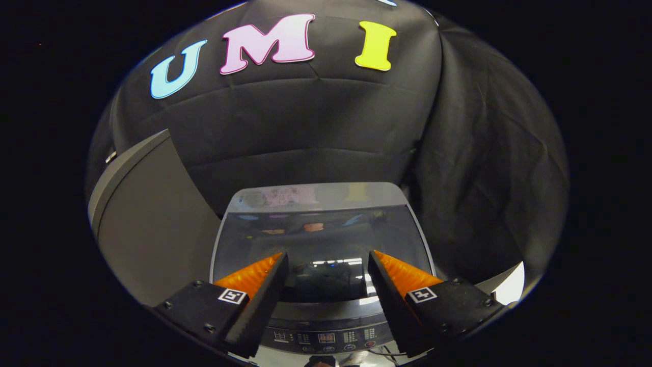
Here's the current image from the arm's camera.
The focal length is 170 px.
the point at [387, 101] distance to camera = 22.0 in
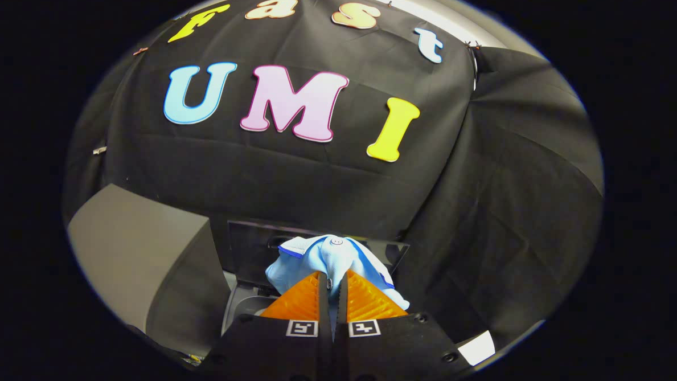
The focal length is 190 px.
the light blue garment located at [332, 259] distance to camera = 5.3 in
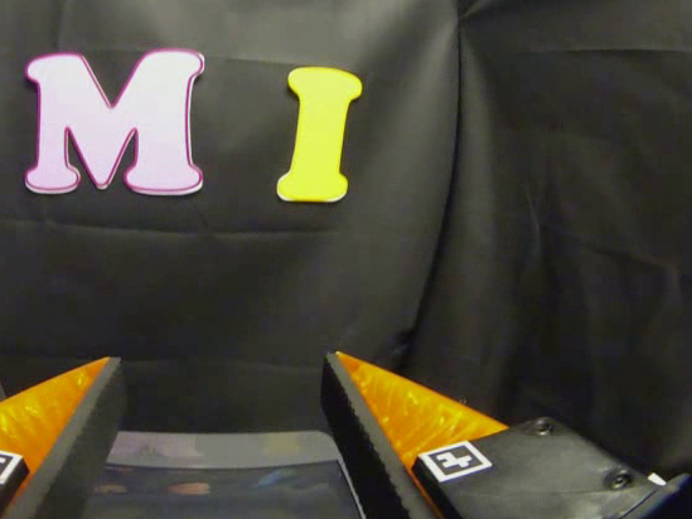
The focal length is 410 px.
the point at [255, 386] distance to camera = 35.9 in
